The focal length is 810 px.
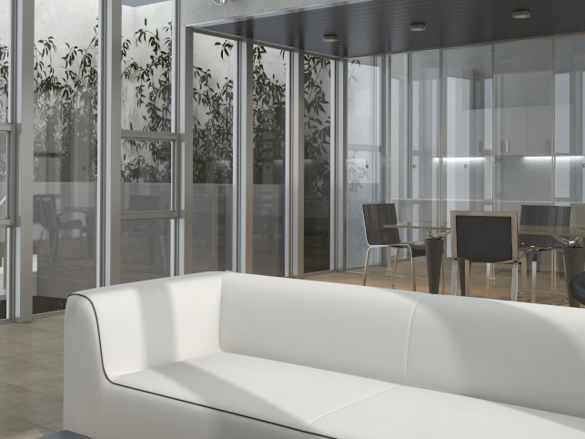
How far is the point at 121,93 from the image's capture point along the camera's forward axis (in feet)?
24.5

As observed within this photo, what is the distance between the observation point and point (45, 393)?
4.52 meters

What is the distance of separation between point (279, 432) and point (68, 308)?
1.19 m

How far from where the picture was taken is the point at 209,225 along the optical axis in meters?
8.46

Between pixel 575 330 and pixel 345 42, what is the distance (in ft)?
21.3

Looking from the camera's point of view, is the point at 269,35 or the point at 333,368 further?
the point at 269,35

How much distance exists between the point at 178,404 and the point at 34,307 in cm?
417

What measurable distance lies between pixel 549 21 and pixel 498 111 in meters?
1.39

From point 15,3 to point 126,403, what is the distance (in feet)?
14.6

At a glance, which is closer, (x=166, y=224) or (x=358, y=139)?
(x=166, y=224)

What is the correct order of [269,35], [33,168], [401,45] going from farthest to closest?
[401,45]
[269,35]
[33,168]

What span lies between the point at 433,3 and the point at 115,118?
9.86 ft

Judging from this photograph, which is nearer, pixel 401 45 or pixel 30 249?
pixel 30 249

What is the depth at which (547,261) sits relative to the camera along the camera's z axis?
8590 mm

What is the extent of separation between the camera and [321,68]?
9897mm

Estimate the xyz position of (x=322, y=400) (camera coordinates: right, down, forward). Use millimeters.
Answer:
(109, 651, 2966)

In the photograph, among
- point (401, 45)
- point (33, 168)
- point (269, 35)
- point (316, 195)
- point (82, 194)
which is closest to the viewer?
point (33, 168)

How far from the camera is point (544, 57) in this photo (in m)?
8.49

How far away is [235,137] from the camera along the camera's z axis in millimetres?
8713

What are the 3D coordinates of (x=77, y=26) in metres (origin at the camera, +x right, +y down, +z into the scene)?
(-1.90, -1.70, 7.06)

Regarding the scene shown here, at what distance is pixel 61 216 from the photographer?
702 cm

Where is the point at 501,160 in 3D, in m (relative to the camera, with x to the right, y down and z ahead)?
(2.29, -0.64, 8.81)

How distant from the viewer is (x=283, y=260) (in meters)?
9.45
